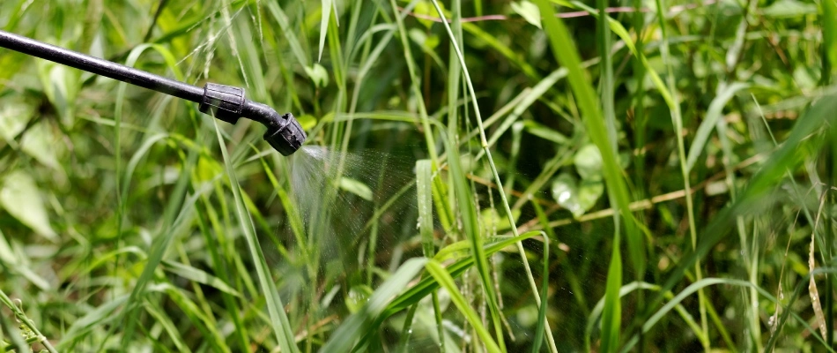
Can you tell how far the surface at (592, 283) is from the camera? Reply in plain English.
The z-distance from the camera to the surface at (592, 283) is 92.9 cm.
Find the depth of the nozzle swivel joint at (255, 111). Reply in plain English.
The distance between the camera and the nozzle swivel joint at (255, 111) comes out to 67.7 cm.
Would you say the surface at (371, 207) or the surface at (290, 138) is farther from the camera? Reply in plain English.
When the surface at (371, 207) and the surface at (290, 138) are compared by camera distance, the farther is the surface at (371, 207).
Please report the distance between the lens and the surface at (571, 263). Reply in plain English.
The camera is separated from the surface at (571, 263) by 94.6 cm.
